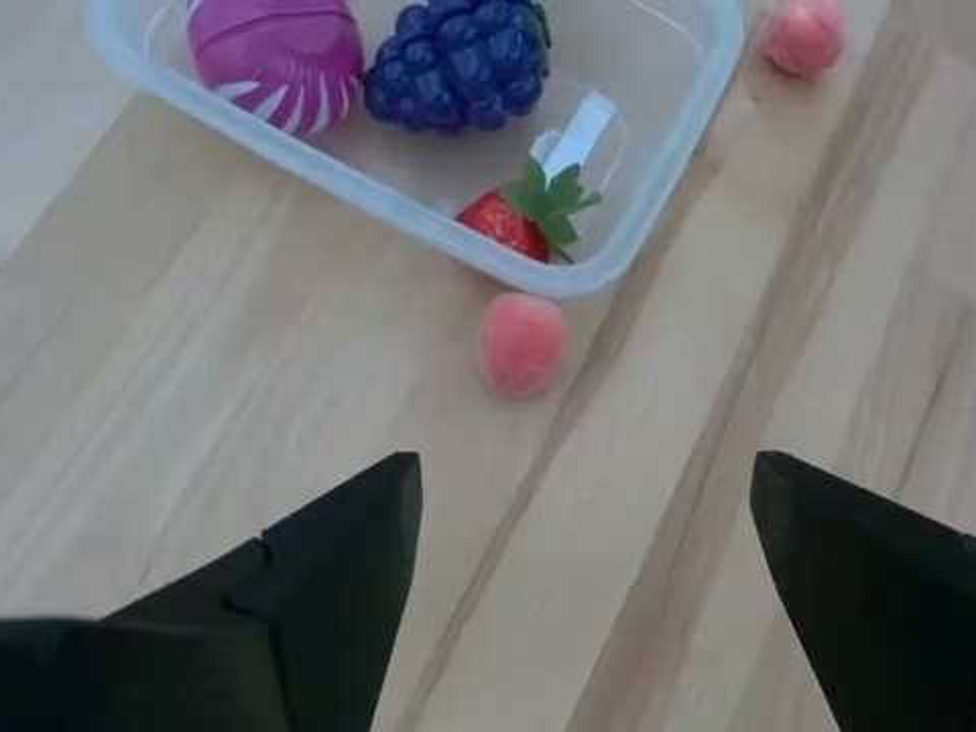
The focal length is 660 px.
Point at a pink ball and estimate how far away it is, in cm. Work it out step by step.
Position in the image: (525, 340)
Edge pixels: (480, 339), (562, 357)
Span in the image = √((562 - 480)² + (357 - 339)²) = 84 px
Real span ≈ 2.6 cm
Distance from the camera = focal length × real span / span in the image = 660 × 2.6 / 84 = 20.4 cm
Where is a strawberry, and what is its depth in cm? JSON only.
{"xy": [509, 216], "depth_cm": 20.5}
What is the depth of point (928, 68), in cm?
27.0
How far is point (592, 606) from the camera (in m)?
0.210
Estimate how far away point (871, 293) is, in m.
0.244
